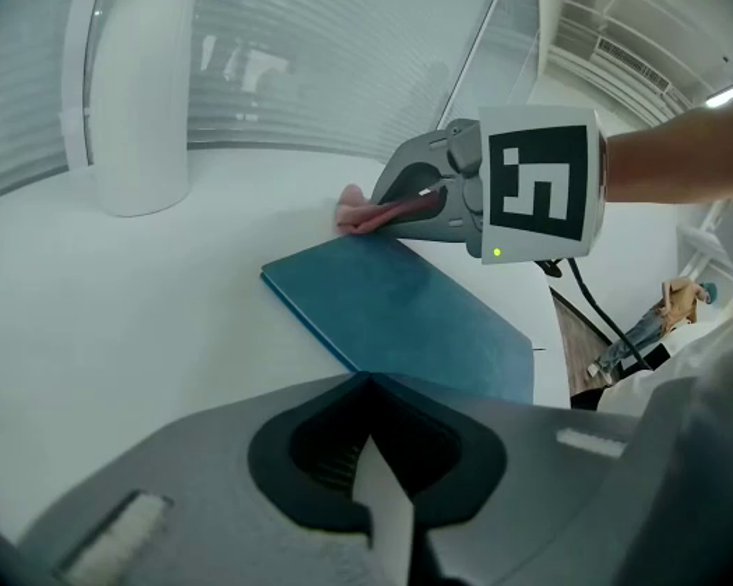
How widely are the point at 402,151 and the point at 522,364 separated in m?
0.230

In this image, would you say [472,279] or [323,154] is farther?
[323,154]

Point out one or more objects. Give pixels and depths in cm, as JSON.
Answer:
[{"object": "cloth", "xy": [367, 211], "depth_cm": 20.5}, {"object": "notebook", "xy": [405, 316], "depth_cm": 16.0}]

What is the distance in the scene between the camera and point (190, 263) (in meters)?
0.123

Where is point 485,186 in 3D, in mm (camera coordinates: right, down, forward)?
(73, -63, 109)

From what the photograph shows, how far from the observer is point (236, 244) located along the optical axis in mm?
153

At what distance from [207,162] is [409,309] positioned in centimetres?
34.3

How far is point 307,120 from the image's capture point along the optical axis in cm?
37.5

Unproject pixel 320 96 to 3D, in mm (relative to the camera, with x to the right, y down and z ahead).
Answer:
(-101, -435, 349)

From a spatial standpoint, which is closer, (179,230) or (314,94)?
(179,230)

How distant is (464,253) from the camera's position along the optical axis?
31.7 centimetres

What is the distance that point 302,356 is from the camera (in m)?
0.117

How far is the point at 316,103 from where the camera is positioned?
35.6 centimetres

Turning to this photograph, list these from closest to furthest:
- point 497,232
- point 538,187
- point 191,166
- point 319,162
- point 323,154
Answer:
point 538,187 → point 497,232 → point 191,166 → point 319,162 → point 323,154

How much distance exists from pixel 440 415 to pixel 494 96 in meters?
1.876

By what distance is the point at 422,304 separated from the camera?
0.177m

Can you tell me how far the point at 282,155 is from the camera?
34.7cm

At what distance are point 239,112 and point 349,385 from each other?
0.464 metres
